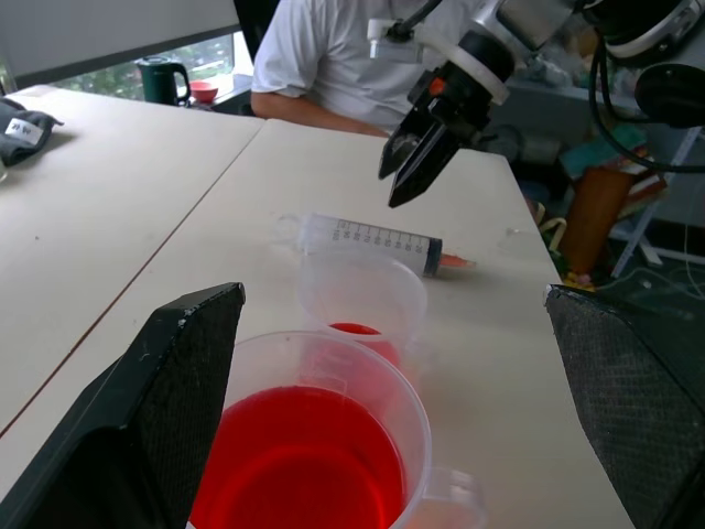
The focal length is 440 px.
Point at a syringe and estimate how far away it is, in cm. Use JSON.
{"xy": [322, 231], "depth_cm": 40.0}
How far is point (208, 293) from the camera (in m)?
0.089
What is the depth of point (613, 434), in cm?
7.4
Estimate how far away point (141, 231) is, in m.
0.409
